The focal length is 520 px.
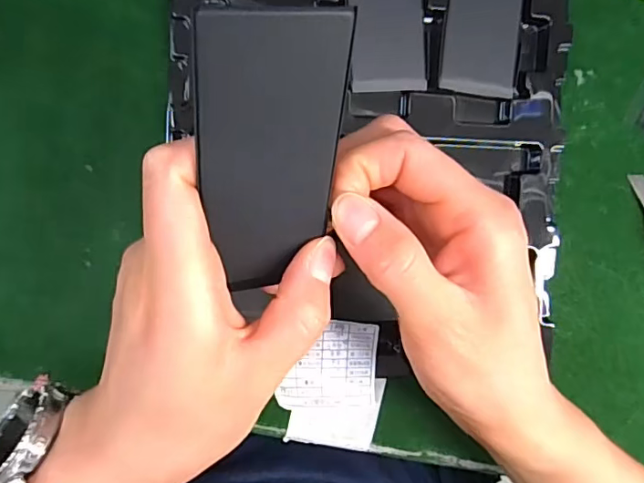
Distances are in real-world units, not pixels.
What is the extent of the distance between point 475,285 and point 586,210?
0.569 ft

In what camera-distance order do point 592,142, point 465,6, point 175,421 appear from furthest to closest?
1. point 592,142
2. point 465,6
3. point 175,421

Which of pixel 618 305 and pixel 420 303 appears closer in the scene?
pixel 420 303

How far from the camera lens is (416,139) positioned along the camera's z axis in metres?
0.185

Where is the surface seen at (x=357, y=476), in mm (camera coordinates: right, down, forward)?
(22, 146, 336)

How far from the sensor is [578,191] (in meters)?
0.315

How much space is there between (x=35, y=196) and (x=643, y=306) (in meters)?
0.361

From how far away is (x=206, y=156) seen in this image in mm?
153

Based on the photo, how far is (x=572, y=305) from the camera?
0.326 meters

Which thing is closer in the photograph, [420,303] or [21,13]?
[420,303]

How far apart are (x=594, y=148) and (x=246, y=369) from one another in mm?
253

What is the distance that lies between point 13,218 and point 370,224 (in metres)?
0.196

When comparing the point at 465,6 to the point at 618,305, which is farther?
the point at 618,305

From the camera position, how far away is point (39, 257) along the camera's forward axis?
10.59 inches

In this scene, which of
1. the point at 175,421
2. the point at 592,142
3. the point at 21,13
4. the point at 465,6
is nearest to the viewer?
the point at 175,421

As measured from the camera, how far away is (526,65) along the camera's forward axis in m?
0.295

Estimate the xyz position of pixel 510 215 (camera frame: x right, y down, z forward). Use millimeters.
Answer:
(66, -9, 184)

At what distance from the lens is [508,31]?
0.939ft

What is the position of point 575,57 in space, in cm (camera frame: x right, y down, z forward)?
(14.9, -10.9, 30.7)

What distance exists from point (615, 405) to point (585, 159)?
0.504 ft

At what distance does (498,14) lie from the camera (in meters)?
0.283

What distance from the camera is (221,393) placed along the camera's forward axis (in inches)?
6.89

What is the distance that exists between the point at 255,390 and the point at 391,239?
69 mm
